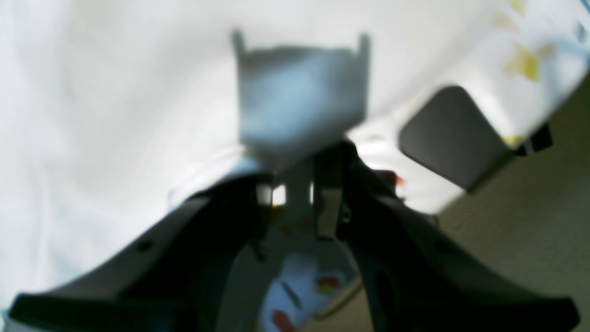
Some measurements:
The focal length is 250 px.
Of the two, the point at x=416, y=245 and the point at x=62, y=33, which one is farther back?
Answer:
The point at x=62, y=33.
distance from camera to the point at x=91, y=114?
Answer:
107 mm.
quick q: the point at x=145, y=45 under 53 mm from the cam?
Answer:
No.
